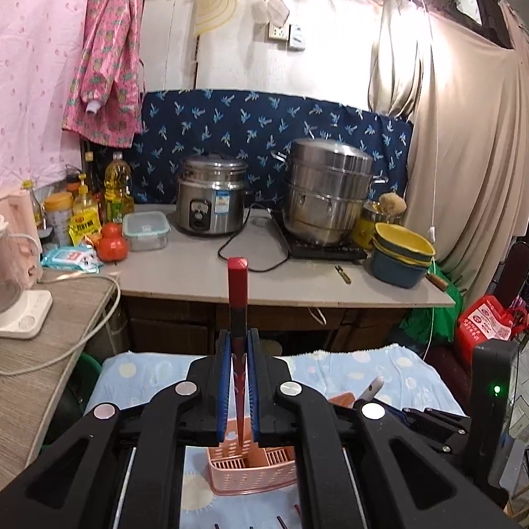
- Suppose the rice cooker got nudged directly toward the steel steamer. Would it move to the right or left in the image?
- Right
- Shove the rice cooker away from the steel steamer: does it go left or right in this picture?
- Left
